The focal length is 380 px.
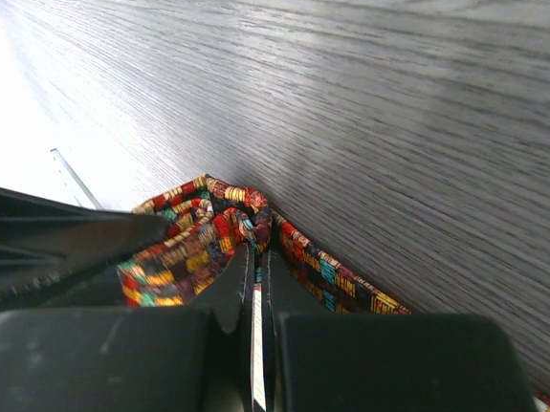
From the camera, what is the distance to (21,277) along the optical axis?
111 millimetres

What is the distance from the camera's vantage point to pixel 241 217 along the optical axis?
0.450 ft

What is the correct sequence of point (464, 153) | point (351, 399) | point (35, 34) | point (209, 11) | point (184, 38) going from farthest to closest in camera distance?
point (35, 34)
point (184, 38)
point (209, 11)
point (464, 153)
point (351, 399)

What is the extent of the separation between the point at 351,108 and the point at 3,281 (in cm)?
11.2

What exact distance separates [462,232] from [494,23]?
0.141ft

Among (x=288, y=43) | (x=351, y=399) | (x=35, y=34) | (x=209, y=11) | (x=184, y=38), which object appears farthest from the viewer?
(x=35, y=34)

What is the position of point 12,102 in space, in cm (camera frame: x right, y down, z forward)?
(-42.8, -16.9, 59.8)

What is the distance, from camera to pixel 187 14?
0.134m

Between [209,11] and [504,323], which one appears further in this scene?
[209,11]

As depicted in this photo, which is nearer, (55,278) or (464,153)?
(464,153)

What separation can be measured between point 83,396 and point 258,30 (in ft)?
0.342

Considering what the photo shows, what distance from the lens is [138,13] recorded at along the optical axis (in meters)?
0.165

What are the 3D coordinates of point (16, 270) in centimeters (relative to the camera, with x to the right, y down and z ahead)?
(-8.0, 2.0, 11.4)

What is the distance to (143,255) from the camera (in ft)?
0.412

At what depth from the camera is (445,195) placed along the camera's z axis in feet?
0.276

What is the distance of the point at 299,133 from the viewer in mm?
114

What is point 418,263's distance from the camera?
99 millimetres

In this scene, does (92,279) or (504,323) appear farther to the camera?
(92,279)

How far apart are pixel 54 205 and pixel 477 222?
136mm

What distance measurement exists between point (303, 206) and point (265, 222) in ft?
0.051

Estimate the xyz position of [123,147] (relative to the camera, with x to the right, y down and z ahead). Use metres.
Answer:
(-0.112, -0.043, 0.276)

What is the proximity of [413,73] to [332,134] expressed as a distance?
1.17 inches

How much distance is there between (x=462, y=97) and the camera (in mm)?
72
